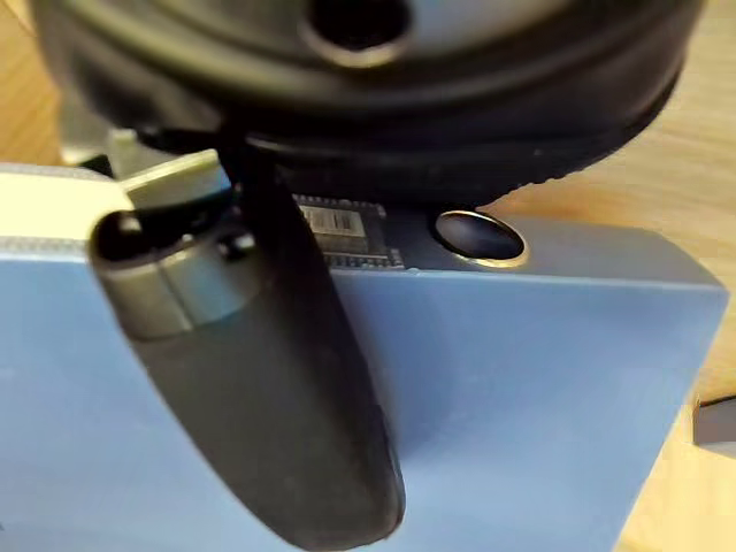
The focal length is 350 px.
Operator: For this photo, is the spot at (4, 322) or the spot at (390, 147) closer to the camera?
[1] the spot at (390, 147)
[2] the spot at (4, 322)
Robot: [1] the spot at (390, 147)
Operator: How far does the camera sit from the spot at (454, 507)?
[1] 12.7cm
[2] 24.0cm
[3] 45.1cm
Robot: [1] 12.7cm
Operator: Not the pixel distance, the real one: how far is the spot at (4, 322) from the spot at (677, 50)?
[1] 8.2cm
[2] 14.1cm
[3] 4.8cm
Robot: [2] 14.1cm
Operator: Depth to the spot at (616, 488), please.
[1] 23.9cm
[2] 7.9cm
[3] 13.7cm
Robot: [3] 13.7cm
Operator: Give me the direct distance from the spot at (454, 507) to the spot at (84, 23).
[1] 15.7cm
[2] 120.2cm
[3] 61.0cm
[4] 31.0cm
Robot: [1] 15.7cm
